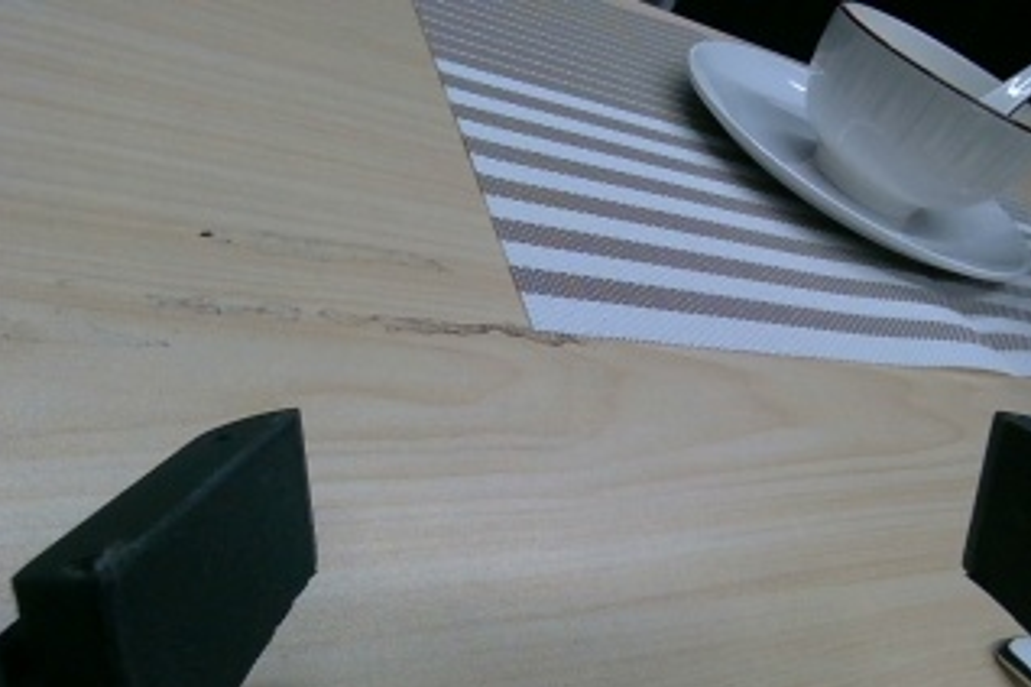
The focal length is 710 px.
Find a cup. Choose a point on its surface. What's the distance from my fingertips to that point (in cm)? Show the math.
Where the fingertips would meet: pixel (637, 436), depth ≈ 11.4 cm
Cup: pixel (919, 153), depth ≈ 29.7 cm
Ahead = object depth - fingertip depth = 29.7 - 11.4 = 18.3 cm
Right of the fingertips ≈ 13.5 cm
Down from the fingertips ≈ -10.7 cm
Total distance = sqrt(ahead^2 + right^2 + down^2) = sqrt(18.3^2 + 13.5^2 + (-10.7)^2) = 25.1 cm
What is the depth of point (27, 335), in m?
0.13
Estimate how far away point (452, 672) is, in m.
0.12
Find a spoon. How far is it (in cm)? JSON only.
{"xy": [1029, 82], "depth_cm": 32.9}
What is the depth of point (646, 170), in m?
0.28
